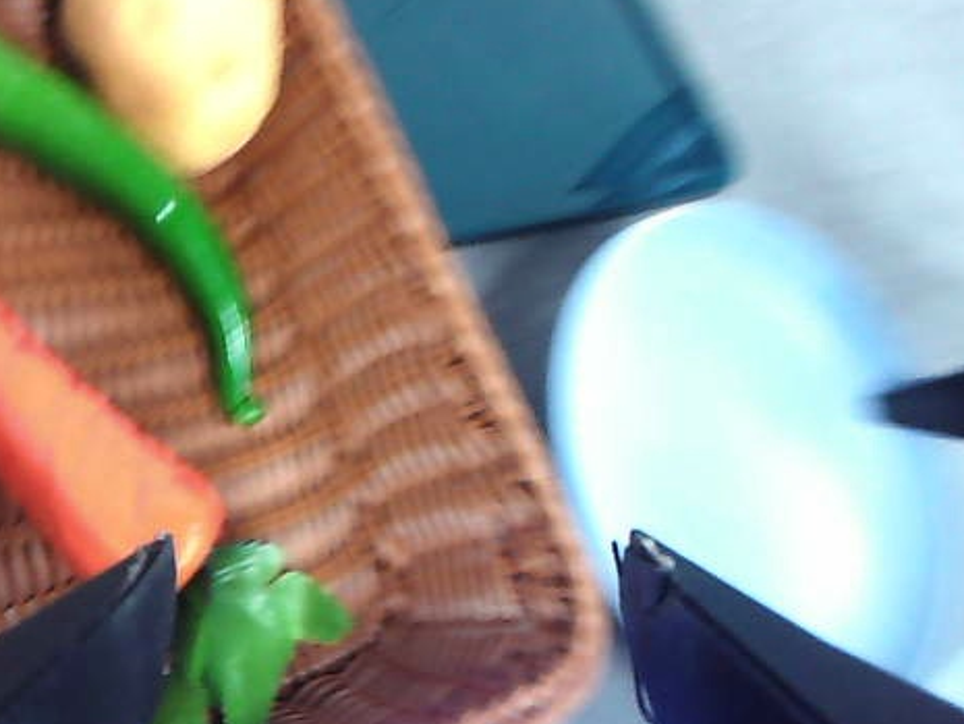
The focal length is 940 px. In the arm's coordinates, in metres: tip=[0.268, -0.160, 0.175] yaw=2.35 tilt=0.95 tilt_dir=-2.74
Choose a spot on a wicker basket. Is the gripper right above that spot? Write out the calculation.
Wicker basket: at (407, 476)
Where the gripper would land: (141, 719)
Error right in the picture ≈ 0.068 m
Error up in the picture ≈ 0.075 m
Picture right, in the arm's axes = (cos(yaw), sin(yaw)) = (cos(2.35), sin(2.35)) = (-0.703, 0.711)
Picture up, in the arm's axes = (-sin(yaw), cos(yaw)) = (-0.711, -0.703)
Move = error right × picture right + error up × picture up = 0.068 × (-0.703, 0.711) + 0.075 × (-0.711, -0.703) = (-0.101, -0.004) m
New position = tip + move = (0.268, -0.160) + (-0.101, -0.004) = (0.167, -0.164) m
Distance to move = √((-0.101)² + (-0.004)²) = 0.101 m
Lined up (within 0.02 m)? 0.101 ≥ 0.02, so no
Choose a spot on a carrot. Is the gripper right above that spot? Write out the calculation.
Carrot: at (3, 397)
Where the gripper would land: (141, 719)
Error right in the picture ≈ -0.051 m
Error up in the picture ≈ 0.069 m
Picture right, in the arm's axes = (cos(yaw), sin(yaw)) = (cos(2.35), sin(2.35)) = (-0.703, 0.711)
Picture up, in the arm's axes = (-sin(yaw), cos(yaw)) = (-0.711, -0.703)
Move = error right × picture right + error up × picture up = -0.051 × (-0.703, 0.711) + 0.069 × (-0.711, -0.703) = (-0.013, -0.085) m
New position = tip + move = (0.268, -0.160) + (-0.013, -0.085) = (0.255, -0.245) m
Distance to move = √((-0.013)² + (-0.085)²) = 0.086 m
Lined up (within 0.02 m)? 0.086 ≥ 0.02, so no
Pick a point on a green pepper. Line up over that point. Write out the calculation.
Green pepper: at (65, 135)
Where the gripper would land: (141, 719)
Error right in the picture ≈ -0.051 m
Error up in the picture ≈ 0.153 m
Picture right, in the arm's axes = (cos(yaw), sin(yaw)) = (cos(2.35), sin(2.35)) = (-0.703, 0.711)
Picture up, in the arm's axes = (-sin(yaw), cos(yaw)) = (-0.711, -0.703)
Move = error right × picture right + error up × picture up = -0.051 × (-0.703, 0.711) + 0.153 × (-0.711, -0.703) = (-0.073, -0.144) m
New position = tip + move = (0.268, -0.160) + (-0.073, -0.144) = (0.195, -0.304) m
Distance to move = √((-0.073)² + (-0.144)²) = 0.161 m
Lined up before moving (within 0.02 m)? 0.161 ≥ 0.02, so no
